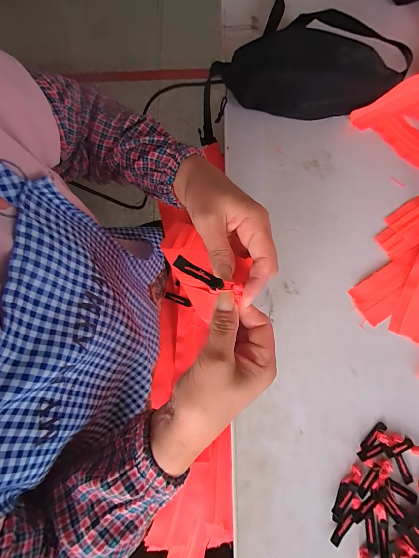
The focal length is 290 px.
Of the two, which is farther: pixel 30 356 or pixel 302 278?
pixel 302 278

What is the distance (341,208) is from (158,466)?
17.99 inches

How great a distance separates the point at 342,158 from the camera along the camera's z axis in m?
0.513

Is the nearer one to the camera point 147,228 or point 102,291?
point 102,291

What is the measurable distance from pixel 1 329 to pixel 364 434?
1.467 ft

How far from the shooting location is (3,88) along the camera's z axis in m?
0.225

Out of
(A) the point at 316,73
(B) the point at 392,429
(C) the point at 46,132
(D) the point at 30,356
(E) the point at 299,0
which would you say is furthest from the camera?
(E) the point at 299,0

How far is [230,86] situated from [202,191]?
0.339 metres

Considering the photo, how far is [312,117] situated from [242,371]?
0.491 metres

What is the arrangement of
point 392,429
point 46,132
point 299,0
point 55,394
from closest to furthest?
point 55,394 < point 46,132 < point 392,429 < point 299,0

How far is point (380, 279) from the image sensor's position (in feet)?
1.482

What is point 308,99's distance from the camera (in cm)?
48.5

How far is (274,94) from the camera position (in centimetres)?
48.6

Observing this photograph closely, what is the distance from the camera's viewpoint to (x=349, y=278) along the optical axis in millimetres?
456

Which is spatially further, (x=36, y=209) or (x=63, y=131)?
(x=63, y=131)

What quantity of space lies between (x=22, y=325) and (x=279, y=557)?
16.57 inches

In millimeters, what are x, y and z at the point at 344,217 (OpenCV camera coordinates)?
(225, -102, 487)

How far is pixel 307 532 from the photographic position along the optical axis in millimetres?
376

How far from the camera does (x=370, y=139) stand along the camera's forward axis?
0.519 metres

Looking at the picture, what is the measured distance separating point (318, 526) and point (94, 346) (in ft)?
1.227

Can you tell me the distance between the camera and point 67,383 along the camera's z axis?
0.254m

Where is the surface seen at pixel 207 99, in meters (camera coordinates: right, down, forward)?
(-0.003, -0.328, 0.533)

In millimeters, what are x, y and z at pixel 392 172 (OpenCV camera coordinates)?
(313, -183, 500)
